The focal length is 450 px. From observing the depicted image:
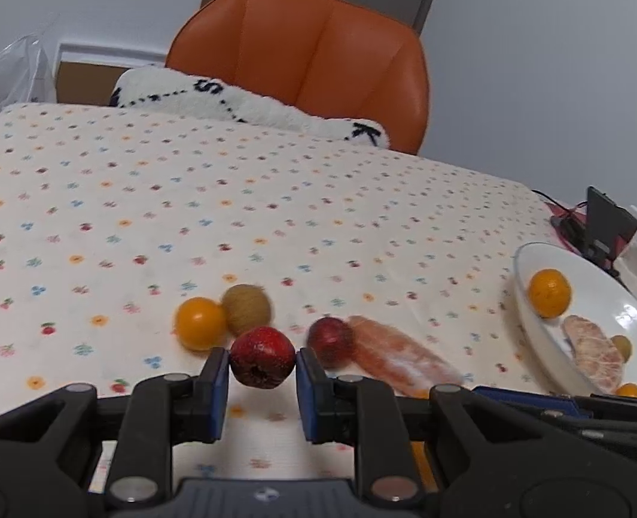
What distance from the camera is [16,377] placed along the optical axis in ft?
0.499

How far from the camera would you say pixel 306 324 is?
0.245 m

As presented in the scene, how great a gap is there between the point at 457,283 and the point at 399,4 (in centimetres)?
162.5

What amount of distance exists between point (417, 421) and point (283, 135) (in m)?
0.413

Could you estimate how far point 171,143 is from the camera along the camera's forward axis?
0.370 meters

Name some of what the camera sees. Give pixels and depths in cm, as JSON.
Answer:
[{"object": "dark red round fruit", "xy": [262, 362], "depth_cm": 14.9}, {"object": "peeled pomelo segment", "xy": [401, 359], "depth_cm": 22.0}, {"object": "white cushion", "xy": [246, 105], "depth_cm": 69.3}, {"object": "brown kiwi-like fruit", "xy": [247, 308], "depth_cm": 21.2}, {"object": "orange chair", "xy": [305, 51], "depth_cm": 76.7}]

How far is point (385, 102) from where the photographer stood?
73.9 cm

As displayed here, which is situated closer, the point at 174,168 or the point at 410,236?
the point at 174,168

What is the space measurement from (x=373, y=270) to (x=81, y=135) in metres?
0.267

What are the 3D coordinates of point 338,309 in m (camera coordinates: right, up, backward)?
(0.012, -0.030, -0.263)

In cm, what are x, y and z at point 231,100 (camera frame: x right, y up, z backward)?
(-13.8, 25.8, -68.3)

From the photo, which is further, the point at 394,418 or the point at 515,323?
the point at 515,323

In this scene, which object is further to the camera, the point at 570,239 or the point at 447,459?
the point at 570,239

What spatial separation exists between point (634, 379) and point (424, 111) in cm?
55.0

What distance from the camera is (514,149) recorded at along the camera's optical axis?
1.242 m

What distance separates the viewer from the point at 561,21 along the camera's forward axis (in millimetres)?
1029

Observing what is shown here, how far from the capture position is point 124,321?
0.201 metres

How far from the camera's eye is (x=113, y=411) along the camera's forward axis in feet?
0.301
